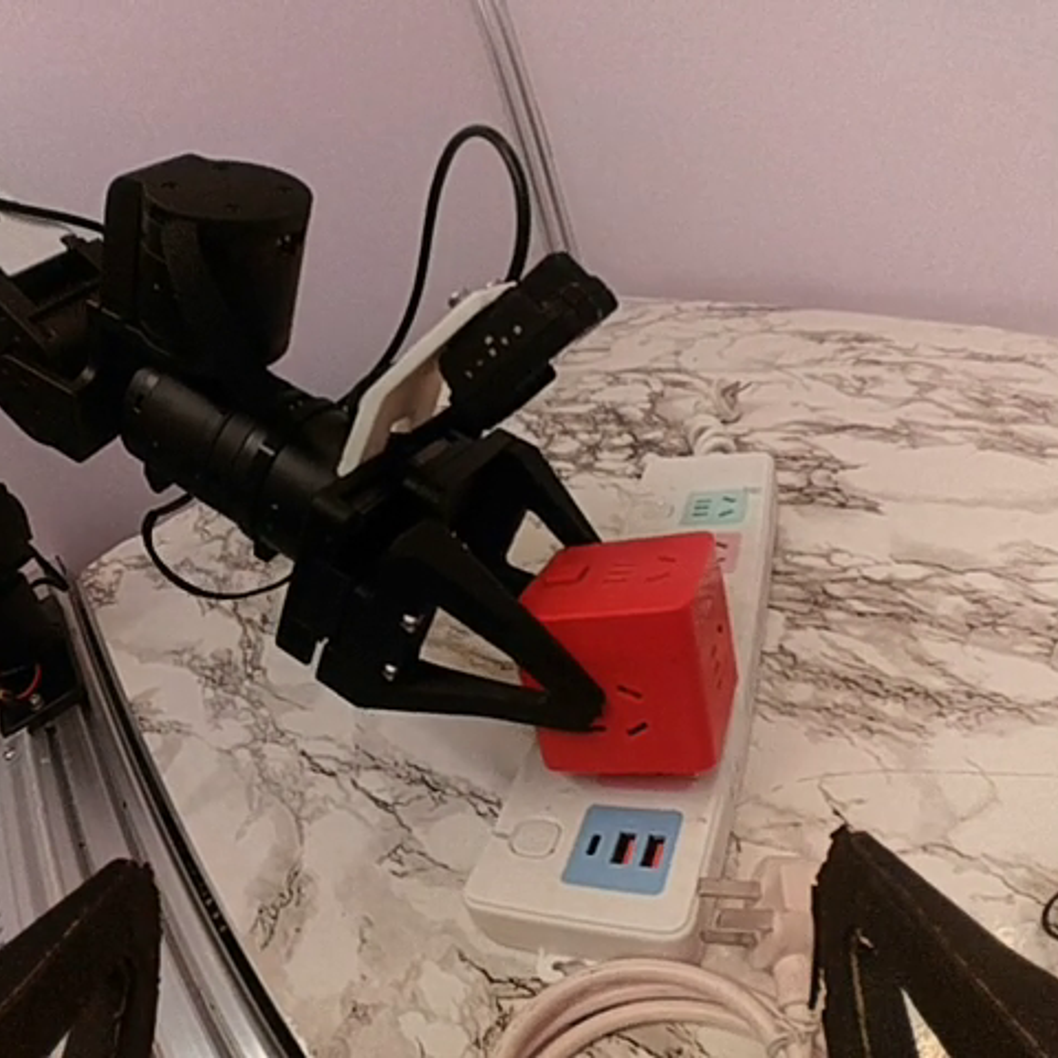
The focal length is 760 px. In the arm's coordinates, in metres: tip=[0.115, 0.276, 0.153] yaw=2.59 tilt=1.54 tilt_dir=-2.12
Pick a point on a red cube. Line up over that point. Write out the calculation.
Red cube: at (635, 607)
Spot straight below the gripper: below the picture
Offset right in the picture ~ 0.036 m
Offset up in the picture ~ 0.119 m
Picture right, in the arm's axes = (cos(yaw), sin(yaw)) = (cos(2.59), sin(2.59)) = (-0.852, 0.524)
Picture up, in the arm's axes = (-sin(yaw), cos(yaw)) = (-0.524, -0.852)
Move = offset right * picture right + offset up * picture up = 0.036 * (-0.852, 0.524) + 0.119 * (-0.524, -0.852) = (-0.093, -0.083) m
Goal = tip + move = (0.115, 0.276) + (-0.093, -0.083) = (0.022, 0.193) m
Distance to move = sqrt((-0.093)**2 + (-0.083)**2) = 0.125 m
Already lined up (within 0.02 m)? 0.125 >= 0.02, so no
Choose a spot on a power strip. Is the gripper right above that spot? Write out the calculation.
Power strip: at (591, 865)
Spot straight below the gripper: below the picture
Offset right in the picture ~ 0.004 m
Offset up in the picture ~ 0.091 m
Picture right, in the arm's axes = (cos(yaw), sin(yaw)) = (cos(2.59), sin(2.59)) = (-0.852, 0.524)
Picture up, in the arm's axes = (-sin(yaw), cos(yaw)) = (-0.524, -0.852)
Move = offset right * picture right + offset up * picture up = 0.004 * (-0.852, 0.524) + 0.091 * (-0.524, -0.852) = (-0.051, -0.075) m
Goal = tip + move = (0.115, 0.276) + (-0.051, -0.075) = (0.064, 0.201) m
Distance to move = sqrt((-0.051)**2 + (-0.075)**2) = 0.091 m
Lined up (within 0.02 m)? 0.091 >= 0.02, so no
